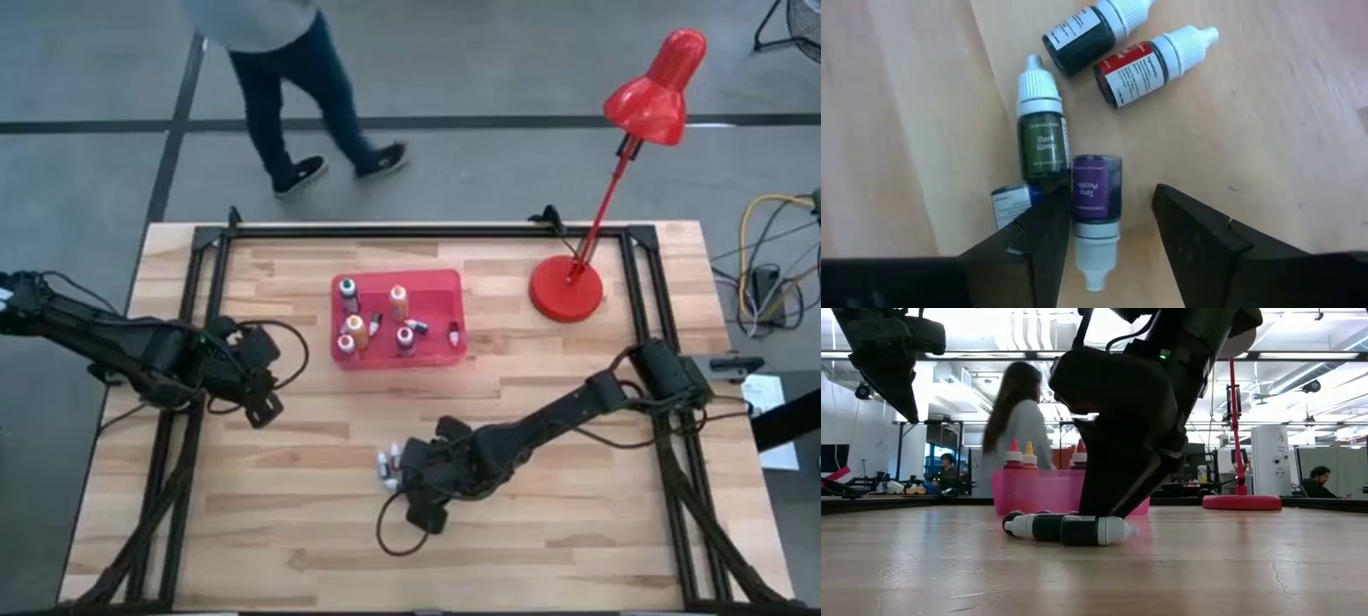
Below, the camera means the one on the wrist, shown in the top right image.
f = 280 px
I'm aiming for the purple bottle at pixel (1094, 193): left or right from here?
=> left
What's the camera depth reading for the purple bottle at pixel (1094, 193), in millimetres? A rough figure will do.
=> approximately 93 mm
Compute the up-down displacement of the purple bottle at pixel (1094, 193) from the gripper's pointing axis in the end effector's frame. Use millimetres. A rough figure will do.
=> up by 11 mm
